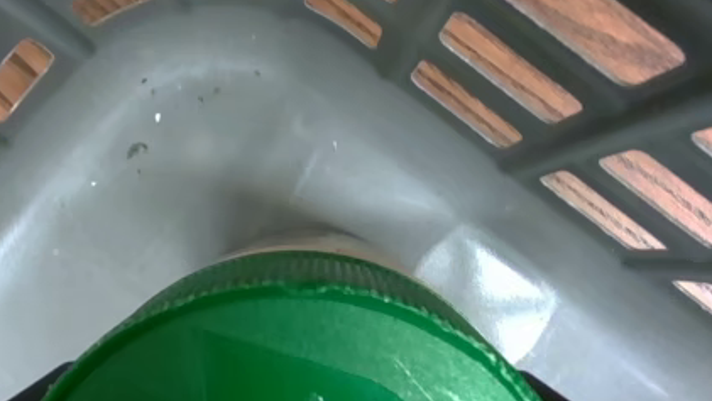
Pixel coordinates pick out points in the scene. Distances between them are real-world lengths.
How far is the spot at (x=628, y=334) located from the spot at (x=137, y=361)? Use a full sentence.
The spot at (x=628, y=334) and the spot at (x=137, y=361) are 12 centimetres apart.
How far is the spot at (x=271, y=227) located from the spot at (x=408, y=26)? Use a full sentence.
The spot at (x=271, y=227) and the spot at (x=408, y=26) are 6 centimetres apart.
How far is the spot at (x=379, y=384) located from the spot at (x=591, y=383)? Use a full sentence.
The spot at (x=379, y=384) and the spot at (x=591, y=383) are 11 centimetres apart.
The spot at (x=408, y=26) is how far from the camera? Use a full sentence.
In this image, the depth of the spot at (x=408, y=26) is roughly 10 centimetres.
